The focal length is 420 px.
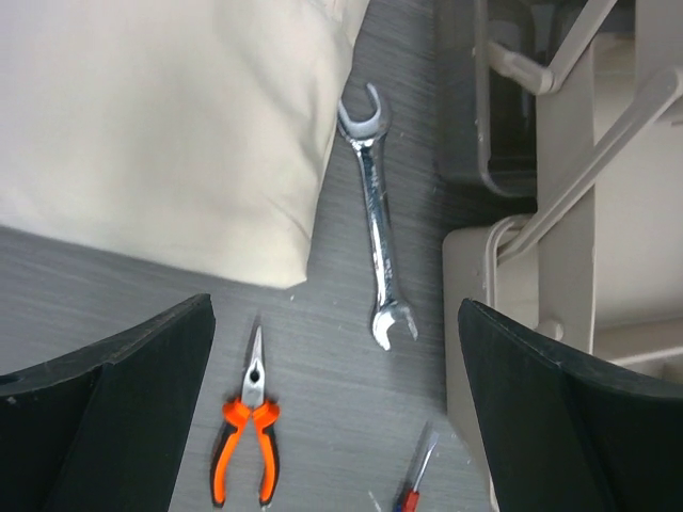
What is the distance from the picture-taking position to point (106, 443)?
81mm

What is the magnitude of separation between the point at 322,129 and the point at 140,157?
0.134 m

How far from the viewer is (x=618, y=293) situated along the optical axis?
0.873 feet

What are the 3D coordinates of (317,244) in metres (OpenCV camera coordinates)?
(-0.021, -0.011, 0.354)

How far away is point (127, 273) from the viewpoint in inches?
12.87

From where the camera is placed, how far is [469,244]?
0.996ft

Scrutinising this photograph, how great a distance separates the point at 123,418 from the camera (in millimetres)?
87

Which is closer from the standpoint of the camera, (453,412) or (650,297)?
(650,297)

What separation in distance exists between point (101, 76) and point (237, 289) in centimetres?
17.6

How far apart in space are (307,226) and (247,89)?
0.107 m

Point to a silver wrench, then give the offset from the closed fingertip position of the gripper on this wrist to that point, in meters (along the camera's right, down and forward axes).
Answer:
(379, 229), offset (0.034, -0.041, 0.211)

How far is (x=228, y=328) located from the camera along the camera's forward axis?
13.67 inches

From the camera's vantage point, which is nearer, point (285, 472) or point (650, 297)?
point (650, 297)

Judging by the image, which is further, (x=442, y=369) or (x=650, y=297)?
(x=442, y=369)

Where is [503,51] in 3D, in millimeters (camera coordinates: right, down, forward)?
(95, -122, 245)

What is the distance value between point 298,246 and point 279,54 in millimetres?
139

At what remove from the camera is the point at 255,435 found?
1.189 ft

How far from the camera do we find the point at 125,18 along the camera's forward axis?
0.847ft
